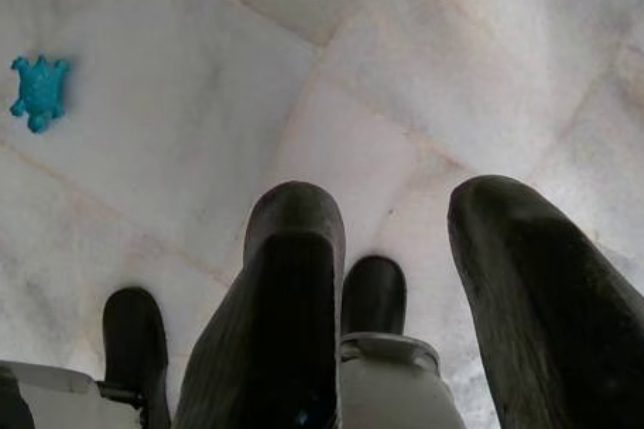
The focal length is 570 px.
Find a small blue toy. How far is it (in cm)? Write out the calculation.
Pixel: (40, 99)
Endpoints: (38, 133), (40, 55)
Size in pixels = sqrt((40 - 38)^2 + (133 - 55)^2) = 78 px
True size ≈ 9.2 cm
Distance = focal length * true size / size in pixels = 570 * 9.2 / 78 = 67.2 cm
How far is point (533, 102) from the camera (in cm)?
63.3
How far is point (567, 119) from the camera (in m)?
0.63
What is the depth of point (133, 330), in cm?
63.2
